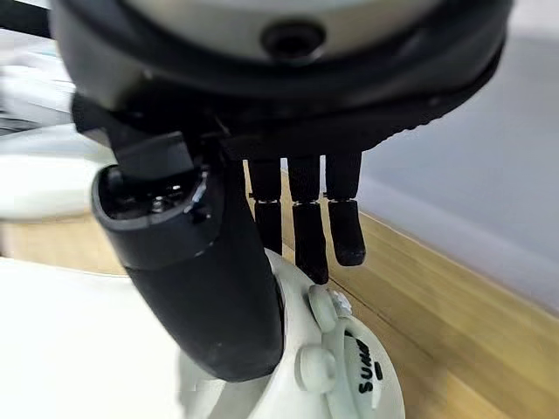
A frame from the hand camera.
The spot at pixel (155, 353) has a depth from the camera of 15.2cm.
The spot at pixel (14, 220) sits 24.8cm from the camera.
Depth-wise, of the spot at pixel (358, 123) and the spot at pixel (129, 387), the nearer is the spot at pixel (358, 123).
